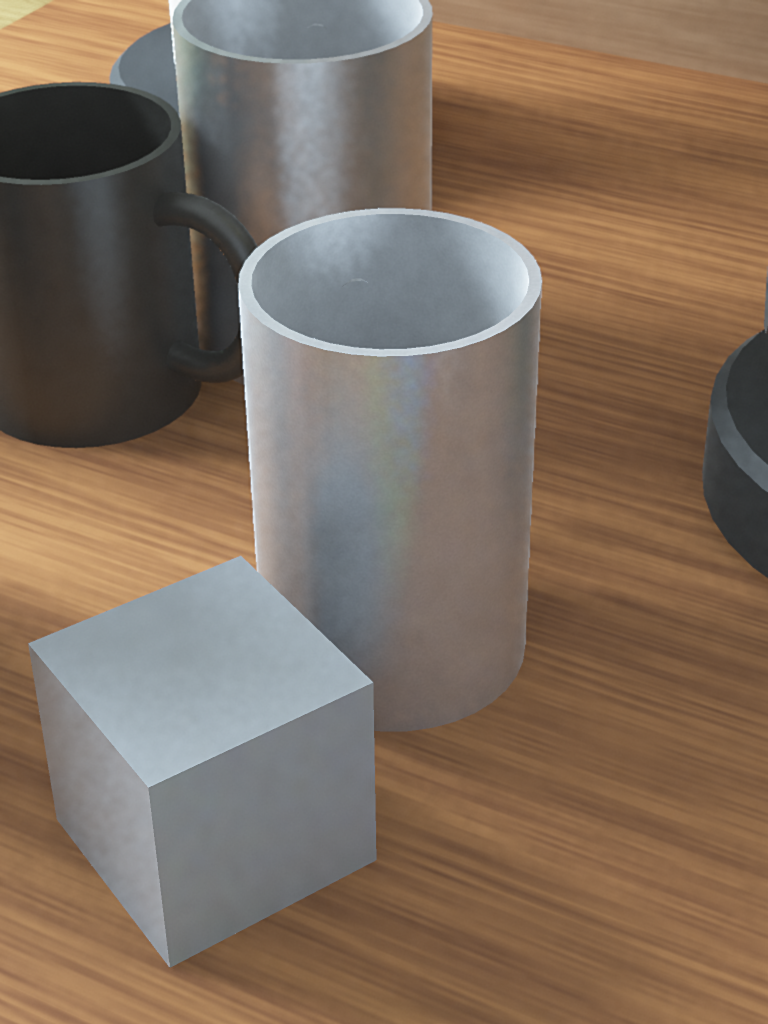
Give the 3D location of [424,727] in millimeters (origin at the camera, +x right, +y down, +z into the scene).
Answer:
(10, 55, 470)

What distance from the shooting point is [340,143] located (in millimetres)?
548

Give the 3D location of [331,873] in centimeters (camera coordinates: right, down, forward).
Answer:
(-1.2, 8.4, 42.6)

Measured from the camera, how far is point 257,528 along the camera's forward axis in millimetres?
462

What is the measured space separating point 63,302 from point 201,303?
70 mm

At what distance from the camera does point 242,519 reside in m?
0.544

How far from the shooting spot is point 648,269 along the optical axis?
665 mm

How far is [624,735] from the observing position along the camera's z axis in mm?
467

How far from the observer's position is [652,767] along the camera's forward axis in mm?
458

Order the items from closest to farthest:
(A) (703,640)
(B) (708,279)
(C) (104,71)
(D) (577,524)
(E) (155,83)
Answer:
(A) (703,640)
(D) (577,524)
(B) (708,279)
(E) (155,83)
(C) (104,71)

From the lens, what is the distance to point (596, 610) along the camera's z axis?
1.666ft

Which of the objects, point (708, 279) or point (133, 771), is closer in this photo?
point (133, 771)

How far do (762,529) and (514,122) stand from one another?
0.315 m

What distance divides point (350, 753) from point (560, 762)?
73mm

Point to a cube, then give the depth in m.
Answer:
[208,754], 0.383 m

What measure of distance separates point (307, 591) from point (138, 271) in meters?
0.144

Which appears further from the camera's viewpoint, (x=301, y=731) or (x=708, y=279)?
(x=708, y=279)

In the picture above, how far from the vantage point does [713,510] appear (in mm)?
533
